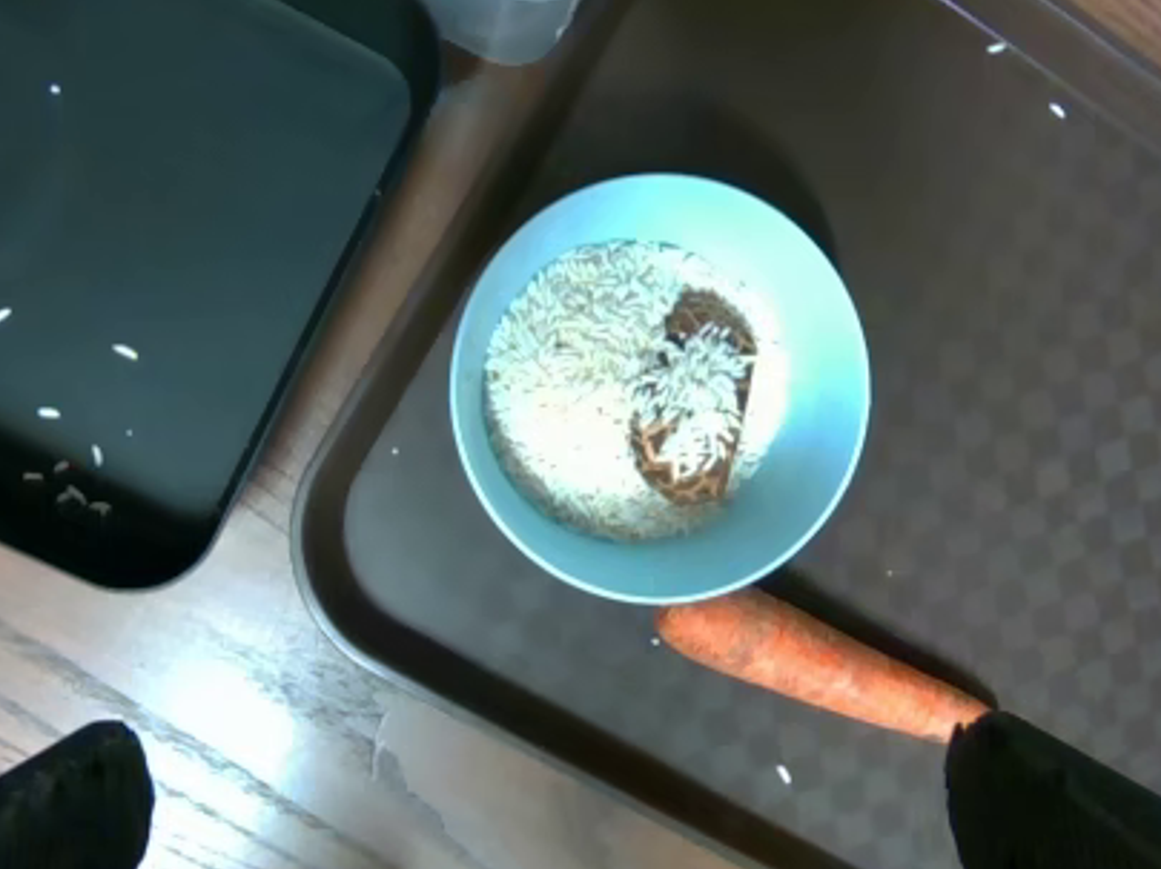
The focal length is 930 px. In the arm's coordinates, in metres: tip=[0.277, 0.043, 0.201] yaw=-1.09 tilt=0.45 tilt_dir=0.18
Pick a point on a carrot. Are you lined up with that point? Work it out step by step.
Carrot: pixel (746, 635)
Spot straight below the gripper: (456, 525)
Offset right in the image ≈ 0.088 m
Offset up in the image ≈ -0.030 m
Image right, in the arm's axes = (cos(yaw), sin(yaw)) = (cos(-1.09), sin(-1.09)) = (0.462, -0.887)
Image up, in the arm's axes = (-sin(yaw), cos(yaw)) = (0.887, 0.462)
Move = offset right × image right + offset up × image up = 0.088 × (0.462, -0.887) + (-0.030) × (0.887, 0.462) = (0.014, -0.092) m
New position = tip + move = (0.277, 0.043) + (0.014, -0.092) = (0.291, -0.049) m
Distance to move = √(0.014² + (-0.092)²) = 0.093 m
Lined up (within 0.02 m)? 0.093 ≥ 0.02, so no
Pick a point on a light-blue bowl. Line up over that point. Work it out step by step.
Light-blue bowl: pixel (700, 216)
Spot straight below the gripper: (456, 525)
Offset right in the image ≈ 0.072 m
Offset up in the image ≈ 0.097 m
Image right, in the arm's axes = (cos(yaw), sin(yaw)) = (cos(-1.09), sin(-1.09)) = (0.462, -0.887)
Image up, in the arm's axes = (-sin(yaw), cos(yaw)) = (0.887, 0.462)
Move = offset right × image right + offset up × image up = 0.072 × (0.462, -0.887) + 0.097 × (0.887, 0.462) = (0.119, -0.019) m
New position = tip + move = (0.277, 0.043) + (0.119, -0.019) = (0.396, 0.024) m
Distance to move = √(0.119² + (-0.019)²) = 0.121 m
Lined up to begin with (within 0.02 m)? 0.121 ≥ 0.02, so no
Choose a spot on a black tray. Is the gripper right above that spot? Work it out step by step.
Black tray: pixel (1148, 517)
Spot straight below the gripper: (456, 525)
Offset right in the image ≈ 0.248 m
Offset up in the image ≈ 0.002 m
Image right, in the arm's axes = (cos(yaw), sin(yaw)) = (cos(-1.09), sin(-1.09)) = (0.462, -0.887)
Image up, in the arm's axes = (-sin(yaw), cos(yaw)) = (0.887, 0.462)
Move = offset right × image right + offset up × image up = 0.248 × (0.462, -0.887) + 0.002 × (0.887, 0.462) = (0.116, -0.219) m
New position = tip + move = (0.277, 0.043) + (0.116, -0.219) = (0.393, -0.176) m
Distance to move = √(0.116² + (-0.219)²) = 0.248 m
Lined up (within 0.02 m)? 0.248 ≥ 0.02, so no
